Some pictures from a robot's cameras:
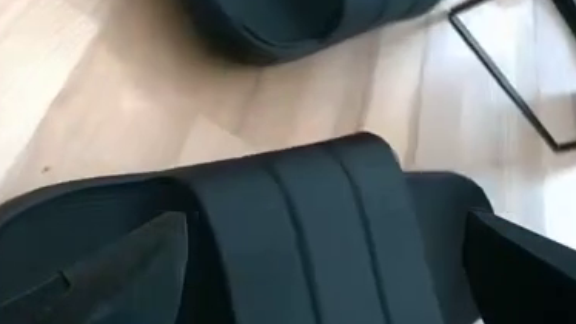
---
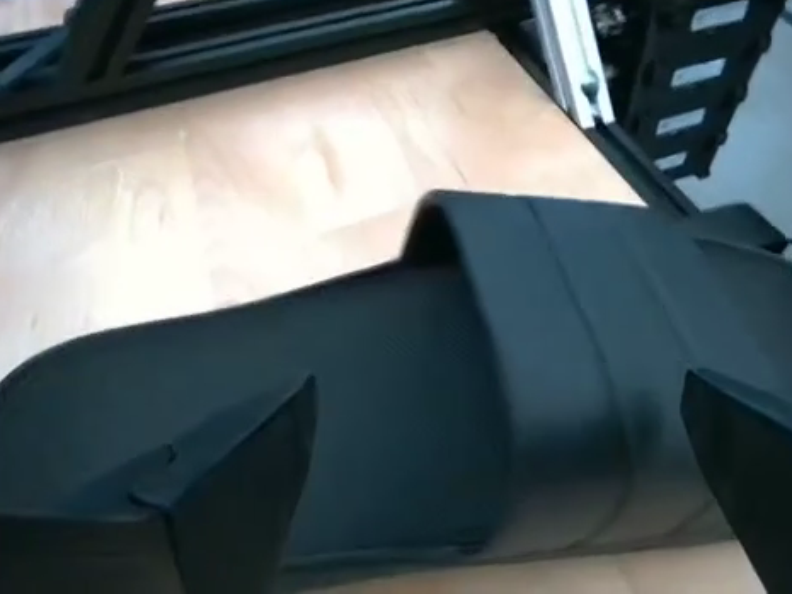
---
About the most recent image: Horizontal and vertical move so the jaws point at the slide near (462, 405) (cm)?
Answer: Left 0.7 cm and down 1.7 cm.
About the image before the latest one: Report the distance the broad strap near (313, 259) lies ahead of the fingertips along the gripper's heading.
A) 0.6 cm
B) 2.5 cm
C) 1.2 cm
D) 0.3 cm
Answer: B
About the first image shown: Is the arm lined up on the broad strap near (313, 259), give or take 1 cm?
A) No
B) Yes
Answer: A
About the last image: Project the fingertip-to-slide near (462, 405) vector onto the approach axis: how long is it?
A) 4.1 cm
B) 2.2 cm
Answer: B
